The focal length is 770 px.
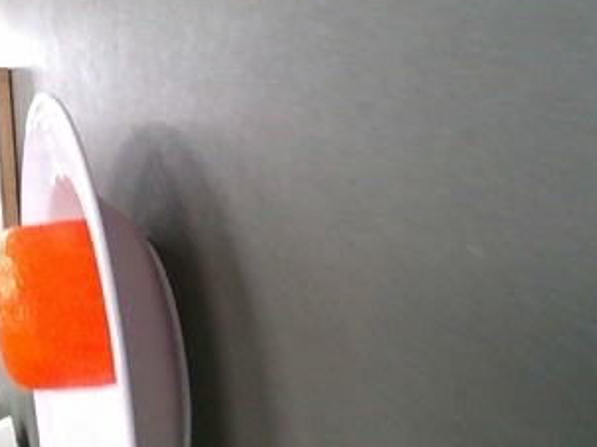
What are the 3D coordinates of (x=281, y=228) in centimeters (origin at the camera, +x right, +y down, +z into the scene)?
(-0.4, 0.1, 18.5)

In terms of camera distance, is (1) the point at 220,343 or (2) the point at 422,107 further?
(1) the point at 220,343

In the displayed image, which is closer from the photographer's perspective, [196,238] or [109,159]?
[196,238]

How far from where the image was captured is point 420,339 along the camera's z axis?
13.8cm

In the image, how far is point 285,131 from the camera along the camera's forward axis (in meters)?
0.180

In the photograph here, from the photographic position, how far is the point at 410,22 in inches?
5.38

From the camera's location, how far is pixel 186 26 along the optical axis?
9.29 inches

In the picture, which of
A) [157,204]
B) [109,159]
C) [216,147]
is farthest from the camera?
[109,159]

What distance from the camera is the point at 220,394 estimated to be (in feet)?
0.748

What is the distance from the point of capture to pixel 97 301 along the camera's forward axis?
244 millimetres

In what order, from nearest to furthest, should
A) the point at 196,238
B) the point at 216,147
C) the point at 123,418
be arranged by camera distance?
the point at 123,418 < the point at 216,147 < the point at 196,238

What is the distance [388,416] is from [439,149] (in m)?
0.052

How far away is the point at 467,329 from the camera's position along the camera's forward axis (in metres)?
0.127

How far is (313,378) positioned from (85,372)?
110 millimetres

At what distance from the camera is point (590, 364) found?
0.348ft

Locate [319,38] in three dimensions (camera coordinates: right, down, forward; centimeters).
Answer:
(0.4, -3.8, 16.4)

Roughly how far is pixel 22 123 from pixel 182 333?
1.319 feet

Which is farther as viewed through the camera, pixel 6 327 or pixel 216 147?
pixel 6 327

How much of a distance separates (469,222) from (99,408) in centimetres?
23.5

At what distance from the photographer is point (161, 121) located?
0.264 metres

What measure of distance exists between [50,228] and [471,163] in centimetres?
17.8

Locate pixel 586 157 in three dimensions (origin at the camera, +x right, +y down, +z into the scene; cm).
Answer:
(3.6, -0.8, 10.6)

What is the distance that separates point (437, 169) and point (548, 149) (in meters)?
0.023
